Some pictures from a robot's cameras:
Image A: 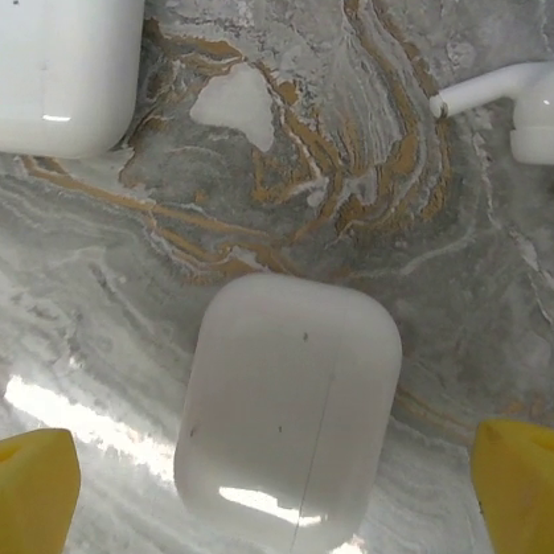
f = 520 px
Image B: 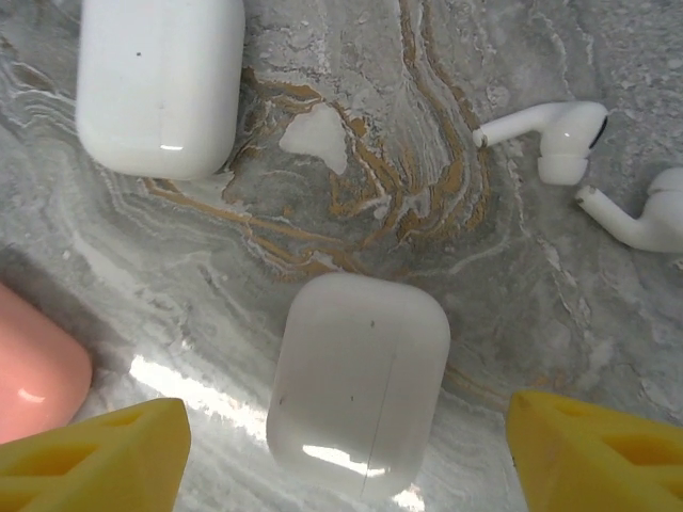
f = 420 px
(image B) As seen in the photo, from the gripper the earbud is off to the right.
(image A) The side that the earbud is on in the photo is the right.
